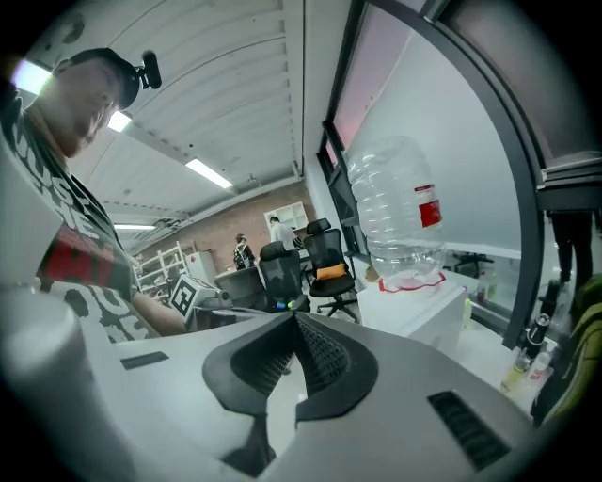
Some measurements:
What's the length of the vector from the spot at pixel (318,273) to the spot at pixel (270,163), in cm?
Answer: 260.5 centimetres
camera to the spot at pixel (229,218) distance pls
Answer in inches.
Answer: 145.3 inches
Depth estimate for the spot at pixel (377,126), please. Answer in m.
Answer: 0.903 metres
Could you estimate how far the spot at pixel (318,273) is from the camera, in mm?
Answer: 1766 millimetres
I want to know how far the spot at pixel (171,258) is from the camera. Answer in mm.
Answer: 3398 millimetres
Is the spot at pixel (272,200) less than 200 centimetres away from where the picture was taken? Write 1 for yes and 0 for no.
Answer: 0
